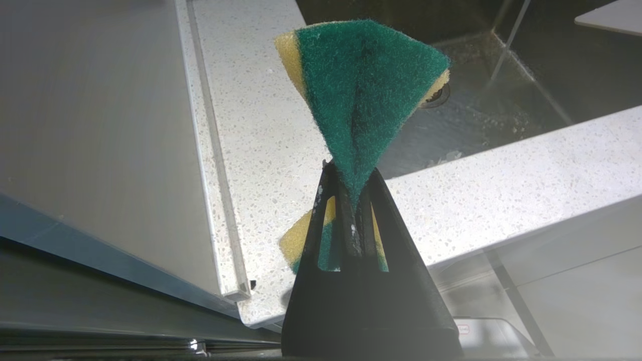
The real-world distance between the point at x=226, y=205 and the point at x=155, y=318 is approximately 13.8 centimetres.
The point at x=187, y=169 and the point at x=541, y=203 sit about 36.2 centimetres from each other.
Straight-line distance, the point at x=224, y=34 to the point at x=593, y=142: 50.5 centimetres.
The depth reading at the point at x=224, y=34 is 48.6 centimetres.
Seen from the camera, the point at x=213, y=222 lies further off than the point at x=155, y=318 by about 9.9 centimetres.
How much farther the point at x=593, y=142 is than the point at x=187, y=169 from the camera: 5.9 centimetres.
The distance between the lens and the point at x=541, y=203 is 33.8 centimetres.
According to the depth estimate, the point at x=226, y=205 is 34.0 centimetres from the camera.
